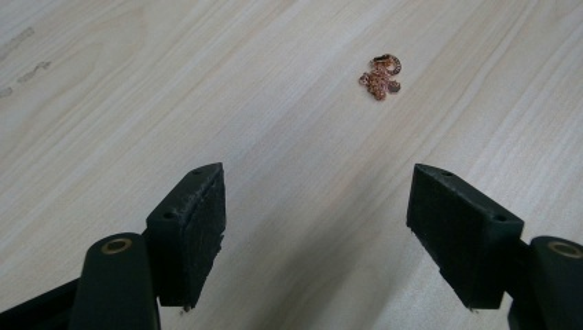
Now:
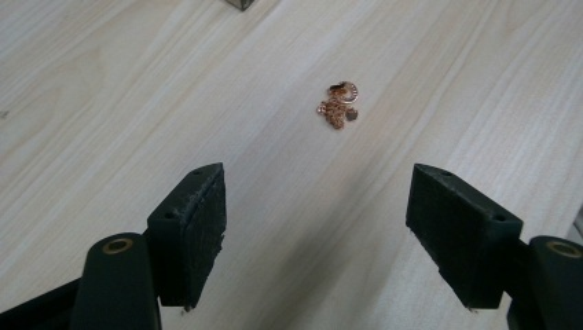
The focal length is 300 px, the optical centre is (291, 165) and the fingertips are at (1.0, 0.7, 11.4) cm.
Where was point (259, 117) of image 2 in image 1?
[299, 84]
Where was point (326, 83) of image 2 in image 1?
[369, 55]
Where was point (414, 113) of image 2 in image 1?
[457, 90]
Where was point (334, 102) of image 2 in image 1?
[377, 73]
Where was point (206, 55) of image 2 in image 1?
[250, 21]
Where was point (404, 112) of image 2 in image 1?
[447, 88]
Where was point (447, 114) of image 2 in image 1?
[491, 94]
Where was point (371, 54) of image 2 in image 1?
[416, 30]
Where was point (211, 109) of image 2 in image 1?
[251, 73]
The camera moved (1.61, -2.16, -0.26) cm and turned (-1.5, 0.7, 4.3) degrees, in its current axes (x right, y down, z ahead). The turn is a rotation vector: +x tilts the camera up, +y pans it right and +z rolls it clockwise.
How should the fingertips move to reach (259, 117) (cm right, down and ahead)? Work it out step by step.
In image 1: (299, 84)
Lens distortion: small
With the camera's turn undone = (299, 84) rotated by (1.5, -0.7, -4.3) degrees = (289, 75)
Parallax in y = 75 - 117 = -42 px
Pixels from centre = 75 - 165 = -90 px
Depth = (focal length * move down - pixels from centre * move ahead) / parallax = (300 * (-2.16) - (-90) * (-0.26)) / (-42) = (-648 - 23.4) / (-42) = -671.4 / (-42) = 16.0 cm
Right of the camera = (x - centre x) * depth / focal length = (259 - 291) * 16.0 / 300 = -1.7 cm
Down from the camera = (y - centre y) * depth / focal length = (117 - 165) * 16.0 / 300 = -2.6 cm
From the fingertips = (right, down, depth) - fingertips = (-1.7, -2.6, 16.0) - (1.0, 0.7, 11.4) = (-2.7, -3.3, 4.6) cm
If I closed now, would that point be between the fingertips? no
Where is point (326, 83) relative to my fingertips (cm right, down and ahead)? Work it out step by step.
In image 1: (369, 55)
Lens distortion: small
With the camera's turn undone = (369, 55) rotated by (1.5, -0.7, -4.3) degrees = (357, 41)
Parallax in y = 41 - 83 = -42 px
Pixels from centre = 41 - 165 = -124 px
Depth = (focal length * move down - pixels from centre * move ahead) / parallax = (300 * (-2.16) - (-124) * (-0.26)) / (-42) = (-648 - 32.24) / (-42) = -680.24 / (-42) = 16.2 cm
Right of the camera = (x - centre x) * depth / focal length = (326 - 291) * 16.2 / 300 = 1.9 cm
Down from the camera = (y - centre y) * depth / focal length = (83 - 165) * 16.2 / 300 = -4.4 cm
From the fingertips = (right, down, depth) - fingertips = (1.9, -4.4, 16.2) - (1.0, 0.7, 11.4) = (0.9, -5.1, 4.8) cm
If I closed now, would that point be between the fingertips? no
